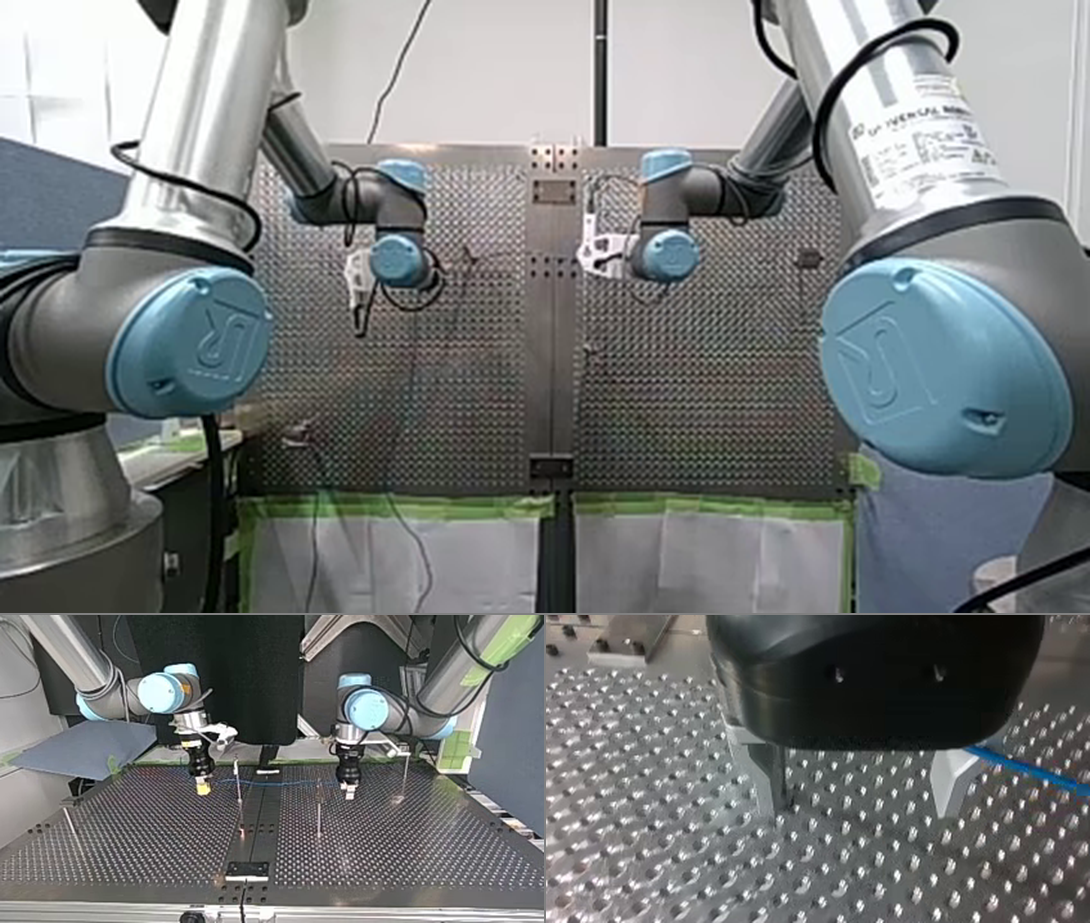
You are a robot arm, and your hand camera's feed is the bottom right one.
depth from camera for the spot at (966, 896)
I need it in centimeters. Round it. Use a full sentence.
Along the camera's viewing axis, the spot at (966, 896) is 24 cm out.
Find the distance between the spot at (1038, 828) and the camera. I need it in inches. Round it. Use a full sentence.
The spot at (1038, 828) lies at roughly 11 in from the camera.
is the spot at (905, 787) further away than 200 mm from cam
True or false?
True
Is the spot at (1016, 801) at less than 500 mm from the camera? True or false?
True
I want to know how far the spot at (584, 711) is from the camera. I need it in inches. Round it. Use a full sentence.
The distance from the camera to the spot at (584, 711) is 13 in.
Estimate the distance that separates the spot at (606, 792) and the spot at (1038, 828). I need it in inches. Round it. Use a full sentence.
Going straight from the spot at (606, 792) to the spot at (1038, 828) covers 10 in.
